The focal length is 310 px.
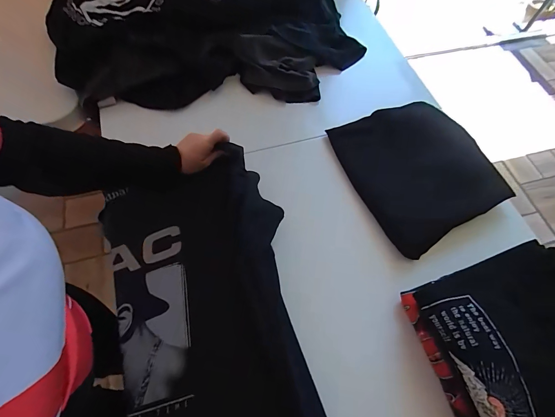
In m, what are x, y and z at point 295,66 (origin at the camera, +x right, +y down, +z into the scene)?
(0.041, -0.322, 0.692)

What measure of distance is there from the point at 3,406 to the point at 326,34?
2.793 ft

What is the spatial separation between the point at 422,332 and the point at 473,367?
8.3 centimetres

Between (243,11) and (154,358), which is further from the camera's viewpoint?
(243,11)

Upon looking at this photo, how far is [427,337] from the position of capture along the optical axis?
46.8 cm

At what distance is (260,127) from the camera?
2.236 feet

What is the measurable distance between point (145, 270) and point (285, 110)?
0.443 metres

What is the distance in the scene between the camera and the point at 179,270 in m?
0.498

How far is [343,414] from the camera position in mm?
477

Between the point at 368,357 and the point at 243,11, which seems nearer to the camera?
the point at 368,357

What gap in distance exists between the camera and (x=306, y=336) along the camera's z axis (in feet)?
1.716

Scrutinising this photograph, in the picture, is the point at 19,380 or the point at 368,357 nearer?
the point at 19,380

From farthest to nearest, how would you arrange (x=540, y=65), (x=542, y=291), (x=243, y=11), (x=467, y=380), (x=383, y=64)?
1. (x=540, y=65)
2. (x=383, y=64)
3. (x=243, y=11)
4. (x=542, y=291)
5. (x=467, y=380)

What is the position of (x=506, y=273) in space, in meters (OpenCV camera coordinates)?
(0.353, 0.100, 0.471)

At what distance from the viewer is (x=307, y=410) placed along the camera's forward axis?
0.471 metres

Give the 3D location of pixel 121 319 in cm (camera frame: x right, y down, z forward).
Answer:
(-24.2, 17.3, 47.6)

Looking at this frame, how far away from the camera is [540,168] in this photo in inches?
63.78

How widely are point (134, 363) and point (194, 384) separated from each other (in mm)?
97

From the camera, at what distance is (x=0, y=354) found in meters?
0.186

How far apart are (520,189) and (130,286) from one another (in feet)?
5.855

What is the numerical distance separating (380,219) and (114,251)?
47.5cm

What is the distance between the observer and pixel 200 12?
0.740 metres

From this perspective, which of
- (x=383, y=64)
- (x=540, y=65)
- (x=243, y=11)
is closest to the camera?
(x=243, y=11)
